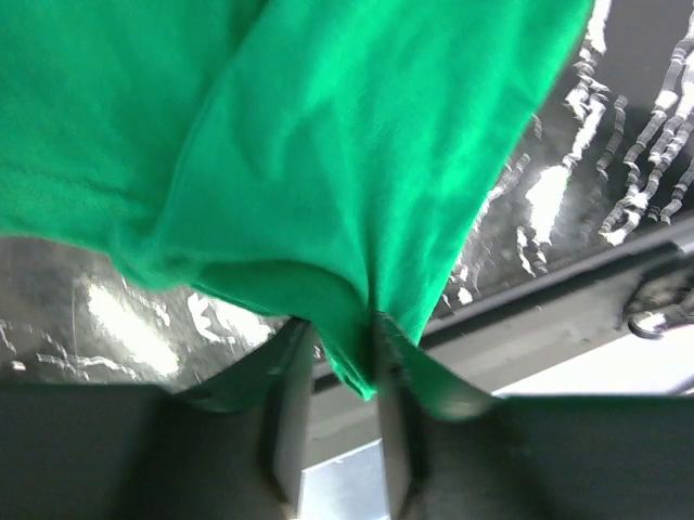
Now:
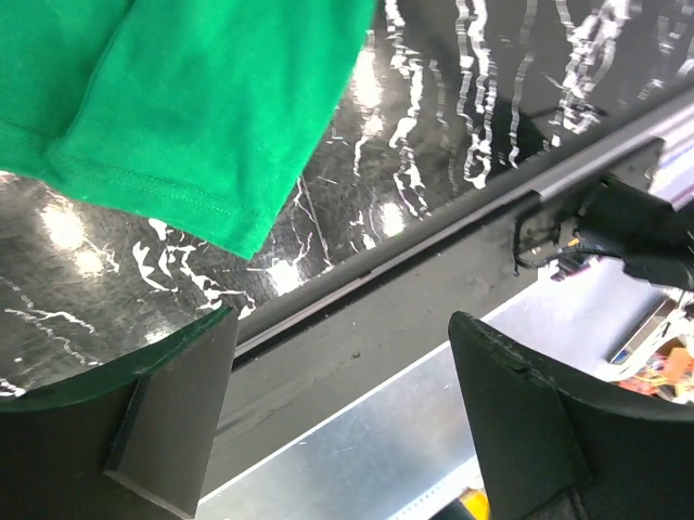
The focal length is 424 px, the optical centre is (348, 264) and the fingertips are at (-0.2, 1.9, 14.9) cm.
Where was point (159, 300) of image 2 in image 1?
[213, 349]
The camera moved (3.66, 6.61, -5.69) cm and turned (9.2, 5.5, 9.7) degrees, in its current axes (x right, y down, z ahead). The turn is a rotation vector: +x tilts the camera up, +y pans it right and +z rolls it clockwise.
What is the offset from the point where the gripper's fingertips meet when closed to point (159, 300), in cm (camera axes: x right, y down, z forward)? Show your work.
Same point in image 1: (213, 349)
Lens distortion: small
With the camera's turn undone = (213, 349) rotated by (-9.2, -5.5, -9.7) degrees = (182, 455)
Disparity in y = 455 - 300 = 155 px
Pixels from centre = 455 - 264 = 191 px
Depth = (focal length · move down - pixels from centre · move ahead) / disparity = (424 · 6.61 - 191 · (-5.69)) / 155 = (2802.64 - (-1086.79)) / 155 = 3889.43 / 155 = 25.1 cm
Right of the camera = (x - centre x) · depth / focal length = (159 - 348) · 25.1 / 424 = -11.2 cm
Down from the camera = (y - centre y) · depth / focal length = (300 - 264) · 25.1 / 424 = 2.1 cm
Offset = (right, down, depth) - fingertips = (-11.2, 2.1, 25.1) - (-0.2, 1.9, 14.9) = (-11.0, 0.2, 10.2) cm
Would the fingertips close on that exact spot? no
